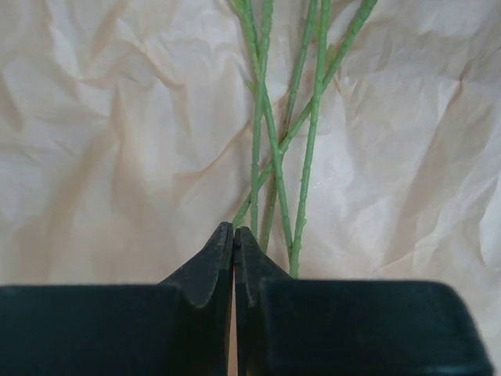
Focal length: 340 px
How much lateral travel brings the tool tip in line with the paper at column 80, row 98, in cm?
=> 8.3 left
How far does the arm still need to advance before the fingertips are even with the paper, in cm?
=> 7.3
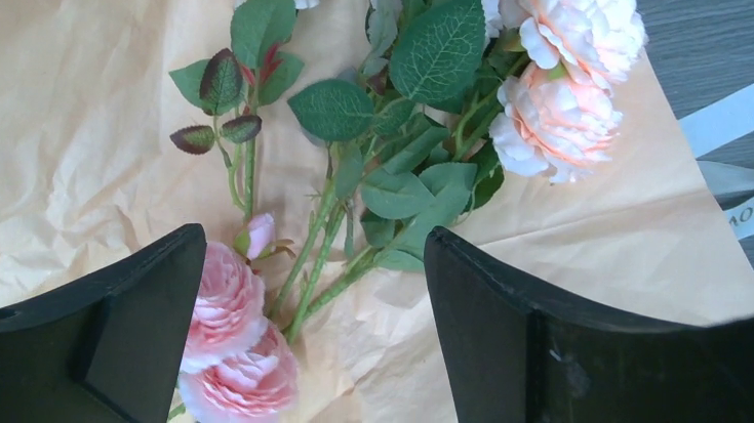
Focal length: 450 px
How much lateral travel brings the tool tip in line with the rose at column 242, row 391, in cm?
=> 4.2 left
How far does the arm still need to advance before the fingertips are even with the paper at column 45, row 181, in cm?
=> 9.8
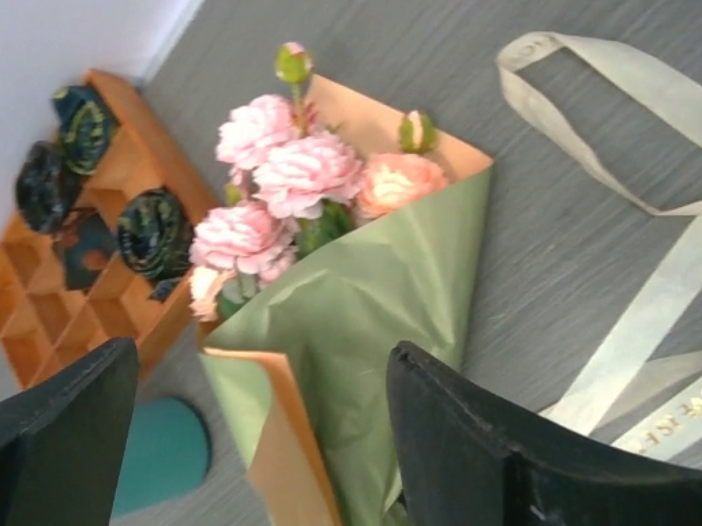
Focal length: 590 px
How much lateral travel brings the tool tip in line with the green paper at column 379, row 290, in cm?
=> 7.5 right
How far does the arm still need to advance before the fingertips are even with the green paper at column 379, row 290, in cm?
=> 15.8
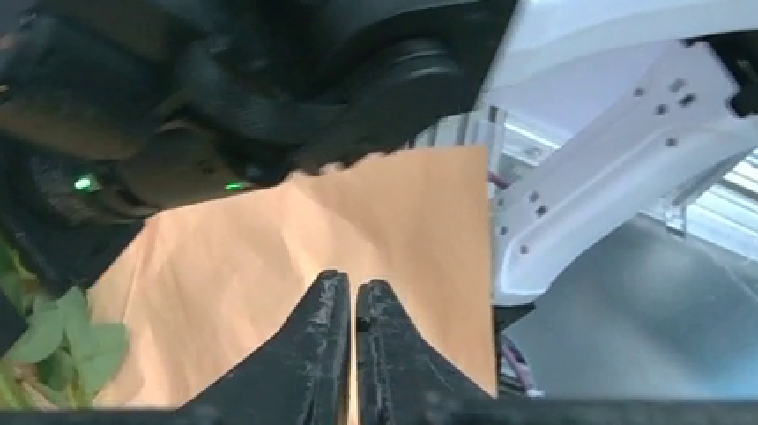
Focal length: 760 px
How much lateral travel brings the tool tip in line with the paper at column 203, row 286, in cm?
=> 10.9 left
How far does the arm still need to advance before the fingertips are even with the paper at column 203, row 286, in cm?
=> 21.5
